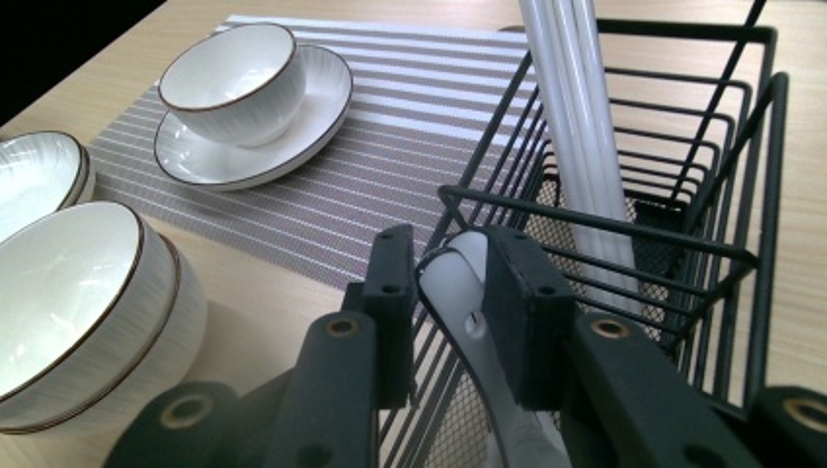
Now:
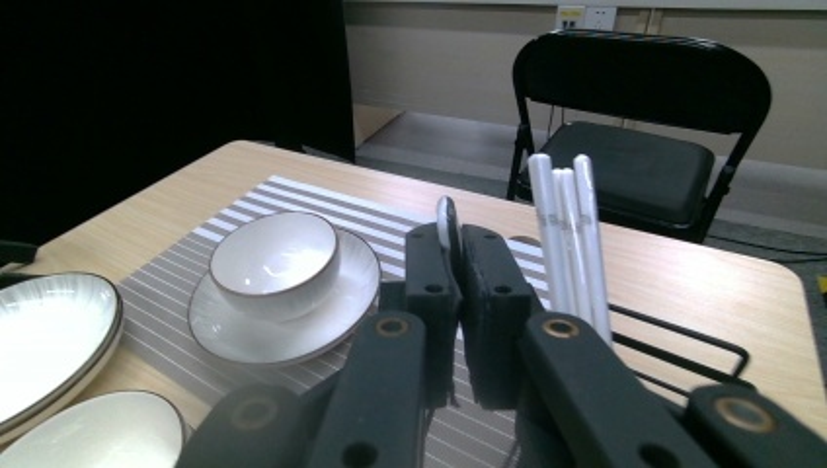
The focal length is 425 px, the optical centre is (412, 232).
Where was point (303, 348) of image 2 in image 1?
[279, 167]
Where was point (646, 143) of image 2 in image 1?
out of view
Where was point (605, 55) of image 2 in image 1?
out of view
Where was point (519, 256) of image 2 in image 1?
[509, 47]
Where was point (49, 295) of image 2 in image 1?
[15, 159]
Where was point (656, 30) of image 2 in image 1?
out of view
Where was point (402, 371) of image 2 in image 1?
on the gripper
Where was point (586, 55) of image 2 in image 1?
out of view
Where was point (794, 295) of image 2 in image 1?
out of view
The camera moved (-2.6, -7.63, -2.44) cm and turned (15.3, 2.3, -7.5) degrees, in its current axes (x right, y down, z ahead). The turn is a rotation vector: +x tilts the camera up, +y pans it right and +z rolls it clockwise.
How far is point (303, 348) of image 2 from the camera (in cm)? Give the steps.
Same point in image 1: (279, 167)
Lens distortion: small
With the camera's turn undone = (279, 167) rotated by (-15.3, -2.3, 7.5) degrees = (264, 263)
Disparity in y = 263 - 348 = -85 px
Pixels from centre = 263 - 232 = 31 px
Depth = (focal length * move down - pixels from centre * move ahead) / disparity = (425 * (-7.63) - 31 * (-2.44)) / (-85) = (-3242.75 - (-75.64)) / (-85) = -3167.11 / (-85) = 37.3 cm
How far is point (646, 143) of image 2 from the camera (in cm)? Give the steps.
Same point in image 1: out of view, so can't triangulate
Depth ~ 108.4 cm
